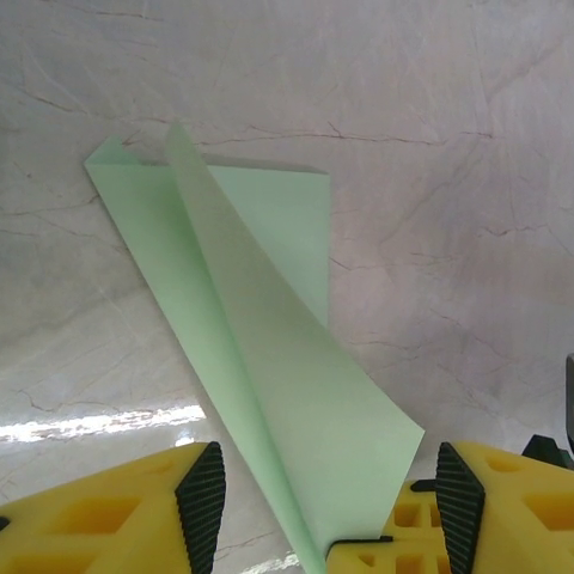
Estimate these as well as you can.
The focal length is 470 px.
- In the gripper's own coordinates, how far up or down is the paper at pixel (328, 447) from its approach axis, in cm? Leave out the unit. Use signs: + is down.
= 4
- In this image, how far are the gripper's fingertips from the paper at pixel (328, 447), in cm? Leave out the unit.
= 6
